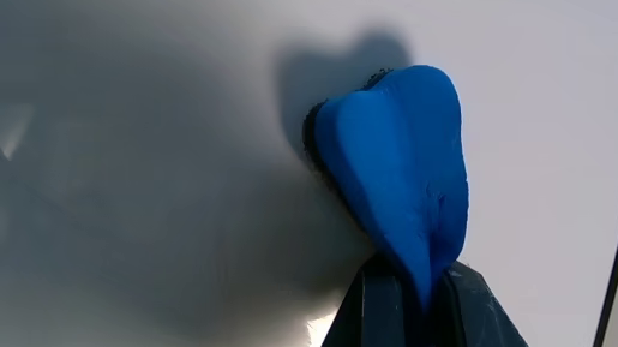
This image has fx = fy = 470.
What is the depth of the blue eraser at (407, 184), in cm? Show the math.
True size ≈ 2.8 cm
Endpoints: (357, 220), (461, 148)
Size in the image = sqrt((461 - 357)^2 + (220 - 148)^2) = 126 px
Distance from the camera = focal length * true size / size in the image = 470 * 2.8 / 126 = 10.4 cm
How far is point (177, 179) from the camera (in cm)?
10.2
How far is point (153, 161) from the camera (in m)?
0.098
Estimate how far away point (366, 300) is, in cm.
9.7
